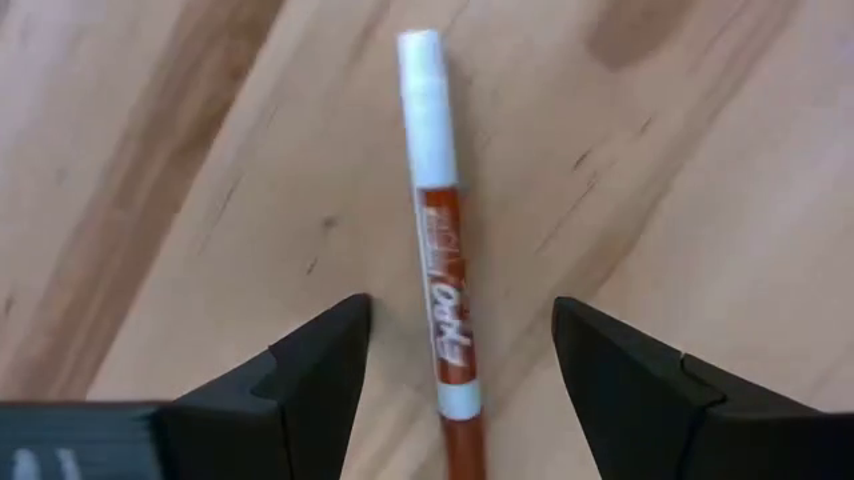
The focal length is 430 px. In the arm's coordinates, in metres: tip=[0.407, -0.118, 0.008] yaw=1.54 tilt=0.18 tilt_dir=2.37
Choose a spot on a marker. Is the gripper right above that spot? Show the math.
Marker: pixel (438, 267)
Where the gripper would land: (470, 319)
Gap right in the picture ≈ -0.009 m
Gap up in the picture ≈ 0.016 m
Picture right, in the arm's axes = (cos(yaw), sin(yaw)) = (cos(1.54), sin(1.54)) = (0.031, 1.000)
Picture up, in the arm's axes = (-sin(yaw), cos(yaw)) = (-1.000, 0.031)
Move = gap right · picture right + gap up · picture up = -0.009 · (0.031, 1.000) + 0.016 · (-1.000, 0.031) = (-0.016, -0.009) m
Target = tip + move = (0.407, -0.118) + (-0.016, -0.009) = (0.391, -0.127) m
Length of the move = √((-0.016)² + (-0.009)²) = 0.018 m
Lined up (within 0.02 m)? 0.018 < 0.02, so yes
